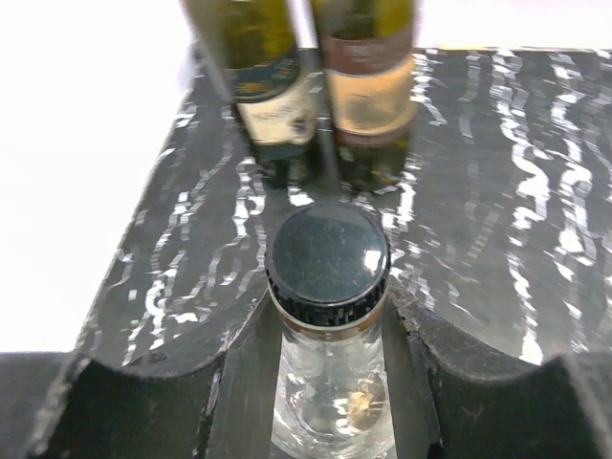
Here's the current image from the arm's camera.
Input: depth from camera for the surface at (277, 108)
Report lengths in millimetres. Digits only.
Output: 330
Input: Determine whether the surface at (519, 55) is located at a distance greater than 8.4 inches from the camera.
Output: Yes
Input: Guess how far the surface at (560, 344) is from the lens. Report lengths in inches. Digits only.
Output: 11.8
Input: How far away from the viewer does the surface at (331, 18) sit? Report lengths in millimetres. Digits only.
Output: 253
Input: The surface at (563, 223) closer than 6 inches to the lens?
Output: No
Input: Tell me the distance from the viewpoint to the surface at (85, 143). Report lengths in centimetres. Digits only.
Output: 42.3
